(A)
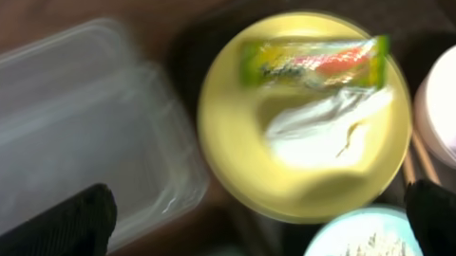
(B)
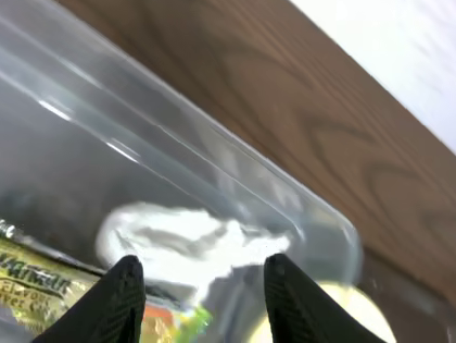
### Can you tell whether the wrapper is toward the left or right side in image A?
right

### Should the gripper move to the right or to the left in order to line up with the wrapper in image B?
left

